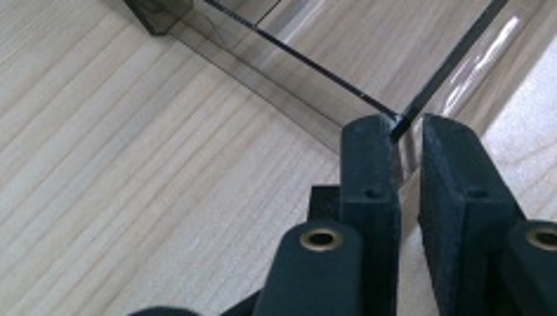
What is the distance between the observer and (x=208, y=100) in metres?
0.15

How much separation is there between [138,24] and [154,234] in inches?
2.86

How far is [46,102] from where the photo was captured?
17.0 cm

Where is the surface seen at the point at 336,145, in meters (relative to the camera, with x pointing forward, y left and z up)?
(0.131, -0.015, 0.003)

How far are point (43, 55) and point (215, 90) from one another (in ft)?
0.21

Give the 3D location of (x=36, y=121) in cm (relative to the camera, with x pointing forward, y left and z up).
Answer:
(16.7, 7.3, 1.2)

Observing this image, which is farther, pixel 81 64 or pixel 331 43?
pixel 81 64

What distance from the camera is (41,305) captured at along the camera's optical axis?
0.464ft

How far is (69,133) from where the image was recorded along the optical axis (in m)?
0.16

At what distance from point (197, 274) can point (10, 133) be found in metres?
0.08

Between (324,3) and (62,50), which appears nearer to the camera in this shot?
(324,3)

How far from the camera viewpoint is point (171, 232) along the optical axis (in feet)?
0.46

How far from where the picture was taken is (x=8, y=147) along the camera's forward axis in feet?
0.55

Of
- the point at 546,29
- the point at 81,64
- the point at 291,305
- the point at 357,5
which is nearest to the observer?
the point at 291,305

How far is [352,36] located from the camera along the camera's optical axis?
0.15 metres

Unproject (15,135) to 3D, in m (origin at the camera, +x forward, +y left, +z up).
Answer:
(0.167, 0.079, 0.007)

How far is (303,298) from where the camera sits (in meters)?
0.06

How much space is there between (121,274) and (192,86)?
5.6 centimetres

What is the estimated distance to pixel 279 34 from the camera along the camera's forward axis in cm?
15.5

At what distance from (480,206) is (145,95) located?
0.380 ft

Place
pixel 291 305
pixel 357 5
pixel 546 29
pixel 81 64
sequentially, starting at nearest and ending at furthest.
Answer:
pixel 291 305
pixel 546 29
pixel 357 5
pixel 81 64

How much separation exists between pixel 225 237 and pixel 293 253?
68 millimetres

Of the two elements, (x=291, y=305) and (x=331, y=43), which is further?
(x=331, y=43)
